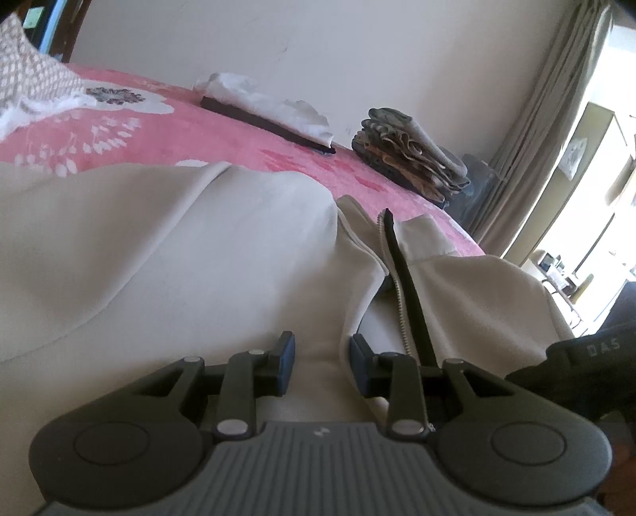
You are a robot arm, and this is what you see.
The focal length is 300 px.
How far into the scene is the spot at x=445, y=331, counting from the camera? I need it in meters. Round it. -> 0.21 m.
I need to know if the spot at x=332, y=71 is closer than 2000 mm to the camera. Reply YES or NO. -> YES.
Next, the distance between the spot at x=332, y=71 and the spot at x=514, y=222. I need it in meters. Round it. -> 1.22 m.
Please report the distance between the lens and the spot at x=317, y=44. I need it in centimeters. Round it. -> 109 cm.
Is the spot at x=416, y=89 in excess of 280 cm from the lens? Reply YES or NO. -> NO.
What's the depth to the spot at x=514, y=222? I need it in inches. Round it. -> 53 in.
